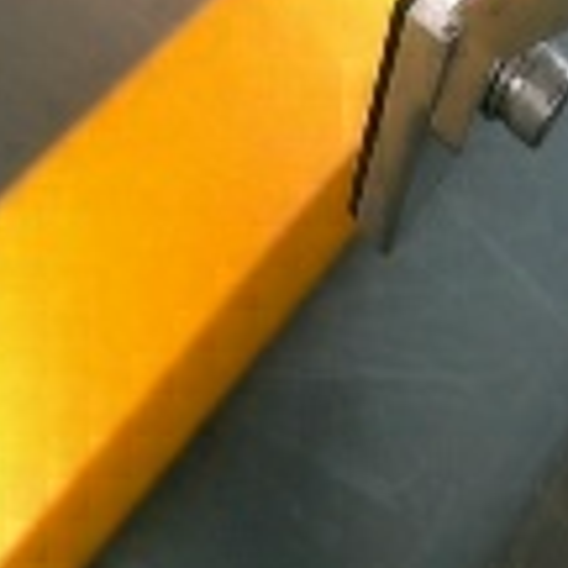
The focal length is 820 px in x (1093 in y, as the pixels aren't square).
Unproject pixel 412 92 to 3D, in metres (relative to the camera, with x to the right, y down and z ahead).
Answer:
(0.017, -0.020, 0.113)

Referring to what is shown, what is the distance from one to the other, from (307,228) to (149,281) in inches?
1.28

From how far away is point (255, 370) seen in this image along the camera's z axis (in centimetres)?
17.2

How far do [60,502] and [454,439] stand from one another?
85mm

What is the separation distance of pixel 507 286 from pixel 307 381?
49 mm

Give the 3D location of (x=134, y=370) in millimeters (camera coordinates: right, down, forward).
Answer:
(-24, 10, 129)

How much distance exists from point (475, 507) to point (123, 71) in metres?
0.107

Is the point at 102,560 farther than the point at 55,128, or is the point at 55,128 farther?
the point at 55,128

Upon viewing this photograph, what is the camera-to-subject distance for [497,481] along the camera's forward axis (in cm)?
17.2

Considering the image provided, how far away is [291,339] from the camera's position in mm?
176

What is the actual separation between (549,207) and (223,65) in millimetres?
86

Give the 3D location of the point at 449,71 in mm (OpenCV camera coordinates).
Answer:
(21, -21, 108)

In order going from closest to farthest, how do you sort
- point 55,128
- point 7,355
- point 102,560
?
point 7,355
point 102,560
point 55,128

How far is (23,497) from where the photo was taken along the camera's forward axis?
0.119m

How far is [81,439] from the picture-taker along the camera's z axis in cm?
12.4

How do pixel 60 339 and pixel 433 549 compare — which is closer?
pixel 60 339

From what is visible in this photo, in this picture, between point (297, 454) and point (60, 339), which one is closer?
point (60, 339)

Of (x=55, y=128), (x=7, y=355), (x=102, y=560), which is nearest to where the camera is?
(x=7, y=355)

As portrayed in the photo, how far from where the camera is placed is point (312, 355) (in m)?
0.175

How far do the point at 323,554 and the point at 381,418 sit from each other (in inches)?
0.98

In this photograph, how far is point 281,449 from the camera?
167mm

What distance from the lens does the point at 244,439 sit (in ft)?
0.546

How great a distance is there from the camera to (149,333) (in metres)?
0.132
